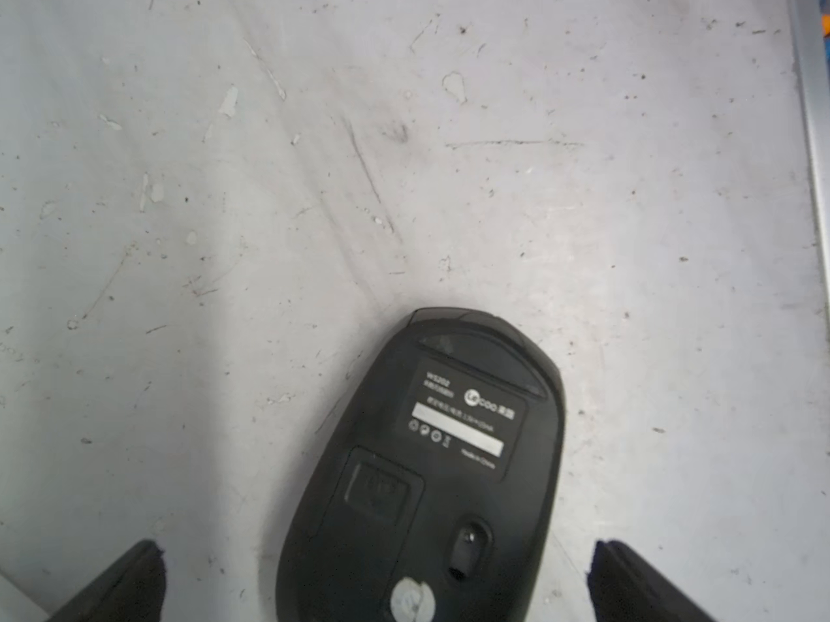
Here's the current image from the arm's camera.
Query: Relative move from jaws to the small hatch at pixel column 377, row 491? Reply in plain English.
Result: Move 0.1 in left, 0.1 in up and 0.7 in forward.
